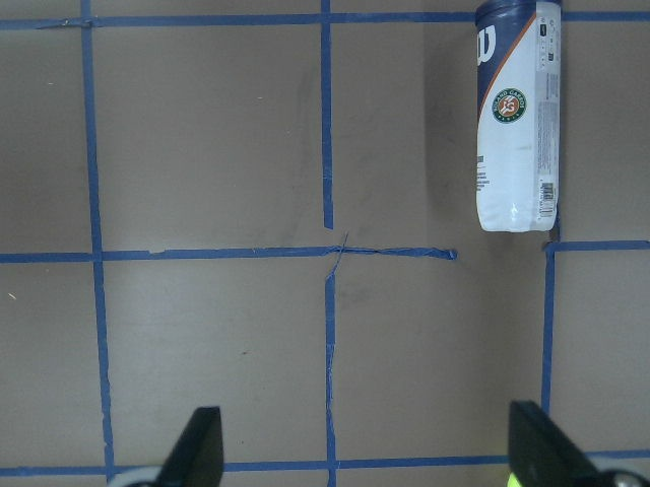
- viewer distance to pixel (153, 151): 19.2 inches
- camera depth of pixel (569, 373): 20.4 inches
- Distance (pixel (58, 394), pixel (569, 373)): 22.0 inches
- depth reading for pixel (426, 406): 20.4 inches
